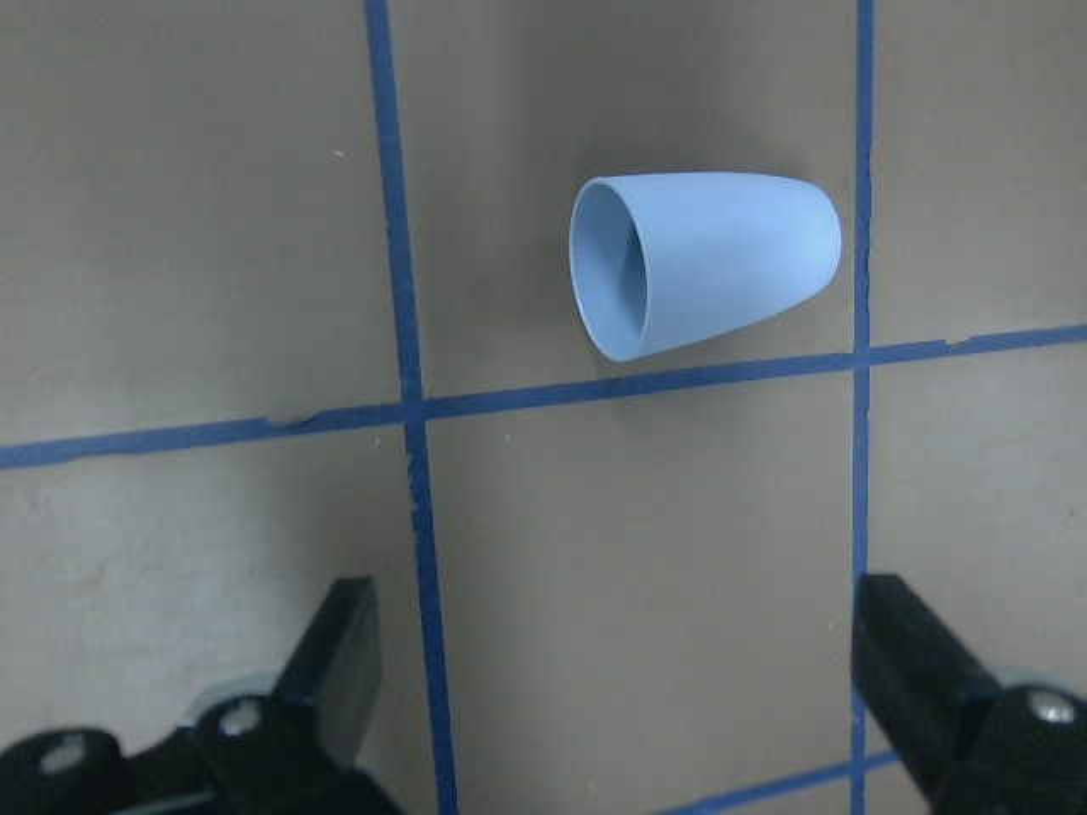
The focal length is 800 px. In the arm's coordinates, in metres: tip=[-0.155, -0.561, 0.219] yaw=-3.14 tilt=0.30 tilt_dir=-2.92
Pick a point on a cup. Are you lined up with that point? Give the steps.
Cup: pixel (685, 258)
Going straight down, the gripper lands at: (456, 423)
Error right in the picture ≈ 0.083 m
Error up in the picture ≈ 0.073 m
Picture right, in the arm's axes = (cos(yaw), sin(yaw)) = (cos(-3.14), sin(-3.14)) = (-1.000, -0.002)
Picture up, in the arm's axes = (-sin(yaw), cos(yaw)) = (0.002, -1.000)
Move = error right × picture right + error up × picture up = 0.083 × (-1.000, -0.002) + 0.073 × (0.002, -1.000) = (-0.083, -0.073) m
Goal = tip + move = (-0.155, -0.561) + (-0.083, -0.073) = (-0.238, -0.634) m
Length of the move = √((-0.083)² + (-0.073)²) = 0.111 m
Lined up (within 0.02 m)? 0.111 ≥ 0.02, so no
